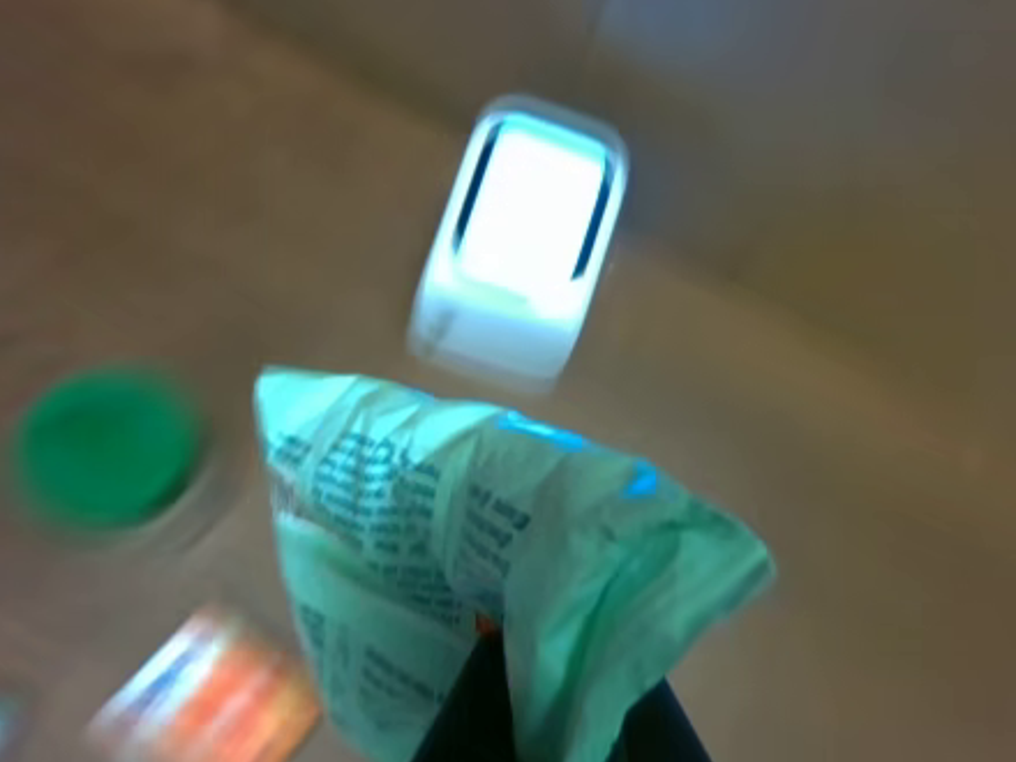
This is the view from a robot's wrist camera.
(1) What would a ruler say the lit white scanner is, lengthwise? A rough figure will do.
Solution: 16cm
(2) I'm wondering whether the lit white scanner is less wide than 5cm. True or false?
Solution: false
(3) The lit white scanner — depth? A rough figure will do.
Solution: 40cm
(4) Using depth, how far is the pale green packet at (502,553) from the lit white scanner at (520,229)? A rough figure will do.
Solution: 33cm
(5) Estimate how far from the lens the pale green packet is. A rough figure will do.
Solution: 9cm
